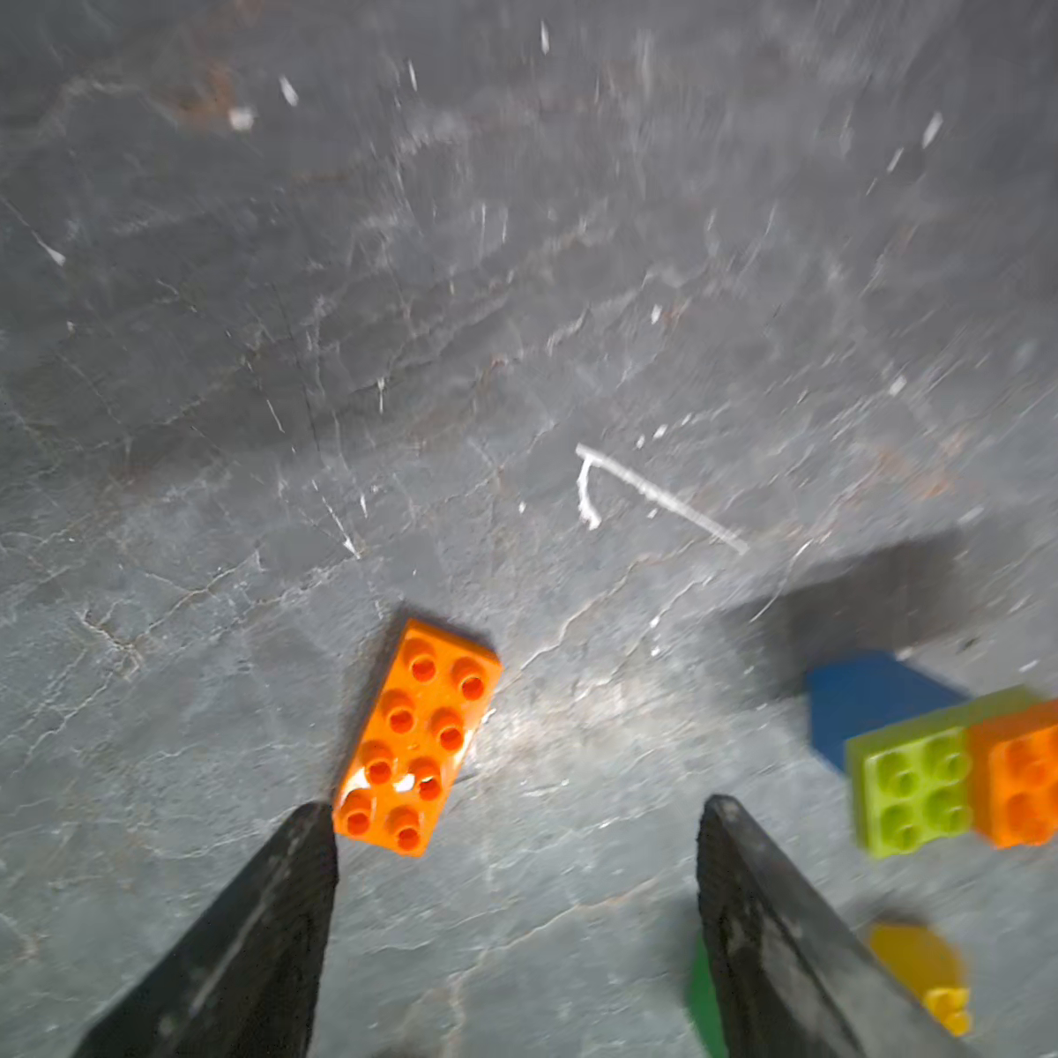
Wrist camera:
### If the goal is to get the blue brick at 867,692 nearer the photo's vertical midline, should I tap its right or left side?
right

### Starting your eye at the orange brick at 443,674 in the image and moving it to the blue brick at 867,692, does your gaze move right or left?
right

